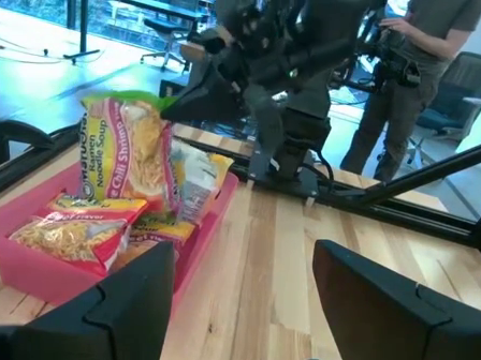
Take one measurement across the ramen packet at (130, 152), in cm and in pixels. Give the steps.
Actual span: about 9.5 cm
Opposite edges: (81, 155), (169, 151)
Span in the image = sqrt((169 - 81)^2 + (155 - 151)^2) = 88 px
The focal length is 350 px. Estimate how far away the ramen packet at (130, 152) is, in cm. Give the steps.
Depth = focal length * actual span / span in the image = 350 * 9.5 / 88 = 37.8 cm
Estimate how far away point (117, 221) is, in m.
0.31
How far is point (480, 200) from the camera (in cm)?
305.7
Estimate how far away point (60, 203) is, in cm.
33.4
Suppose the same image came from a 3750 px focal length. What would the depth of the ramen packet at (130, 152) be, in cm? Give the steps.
Depth = focal length * actual span / span in the image = 3750 * 9.5 / 88 = 404.8 cm
